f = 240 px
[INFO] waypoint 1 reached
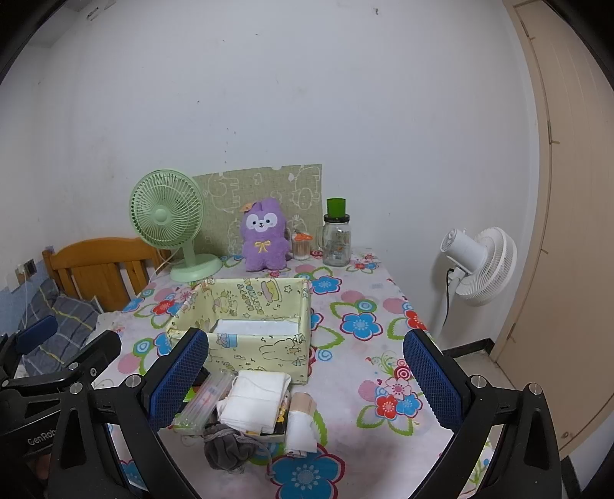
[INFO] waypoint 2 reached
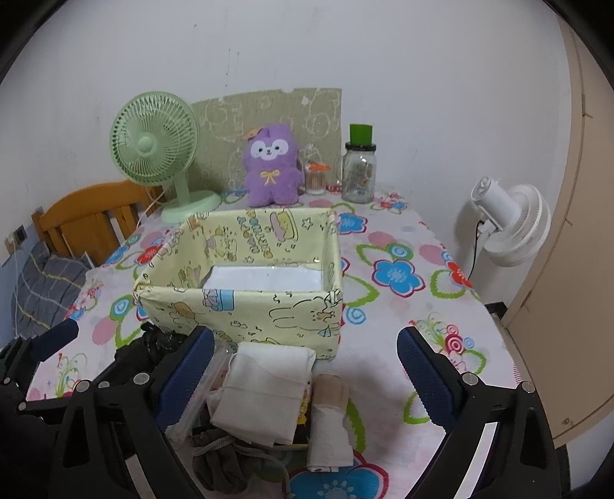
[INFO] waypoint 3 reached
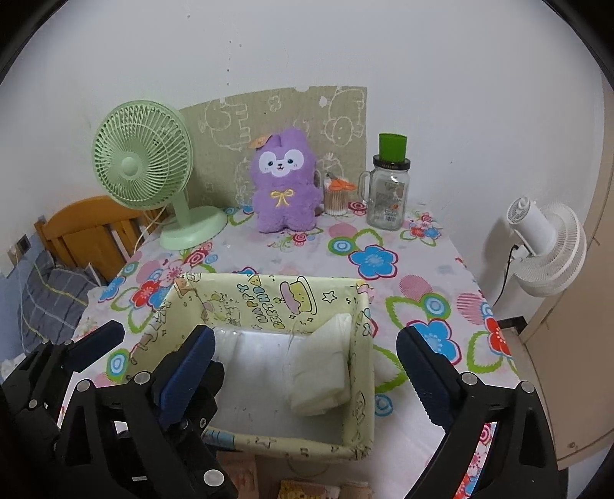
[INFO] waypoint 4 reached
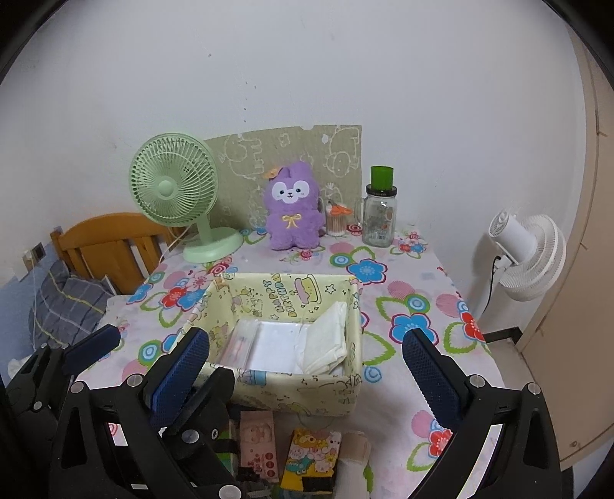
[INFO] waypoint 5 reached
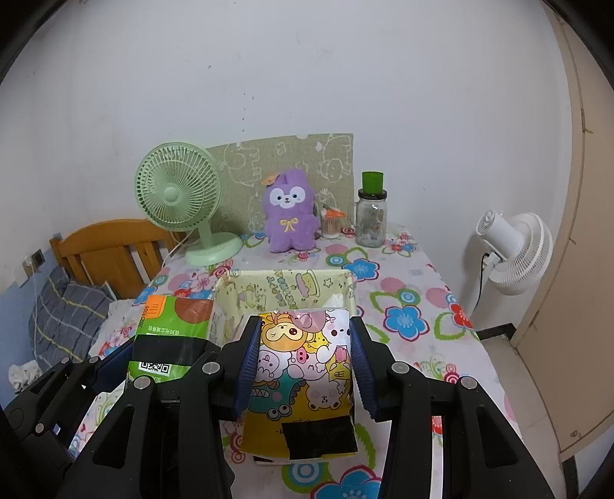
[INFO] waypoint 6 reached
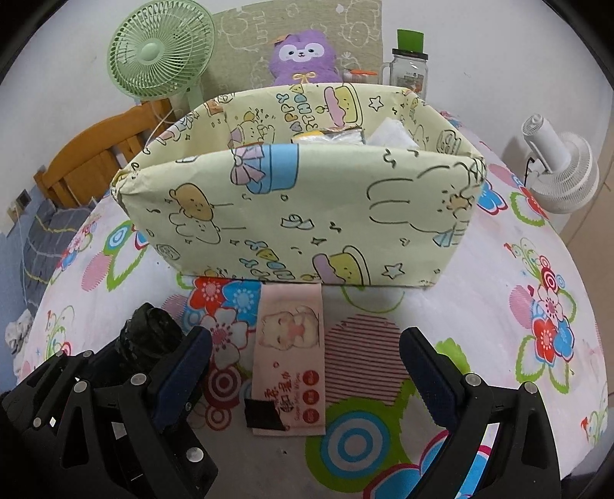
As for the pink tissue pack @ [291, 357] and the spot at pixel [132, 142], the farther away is the spot at pixel [132, 142].
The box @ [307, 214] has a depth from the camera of 105 millimeters.
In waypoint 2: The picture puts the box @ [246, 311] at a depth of 183 millimeters.
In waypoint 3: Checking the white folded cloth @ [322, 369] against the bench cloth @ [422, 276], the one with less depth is the white folded cloth.
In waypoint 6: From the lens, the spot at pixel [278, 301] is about 145 millimeters away.
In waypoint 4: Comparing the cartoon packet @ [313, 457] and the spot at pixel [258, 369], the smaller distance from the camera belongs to the cartoon packet @ [313, 457].
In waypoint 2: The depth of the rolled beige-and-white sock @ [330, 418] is 168 millimeters.
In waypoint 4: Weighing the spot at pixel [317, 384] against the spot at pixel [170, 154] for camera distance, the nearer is the spot at pixel [317, 384].
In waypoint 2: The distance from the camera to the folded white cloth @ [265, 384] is 166 millimeters.
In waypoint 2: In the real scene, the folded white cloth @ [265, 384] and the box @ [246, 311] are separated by 61 millimeters, point to point.
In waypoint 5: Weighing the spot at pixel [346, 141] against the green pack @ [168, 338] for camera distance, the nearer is the green pack @ [168, 338].
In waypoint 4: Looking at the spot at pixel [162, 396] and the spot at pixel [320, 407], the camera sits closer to the spot at pixel [162, 396].
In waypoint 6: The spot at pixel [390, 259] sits 125 millimeters from the camera.
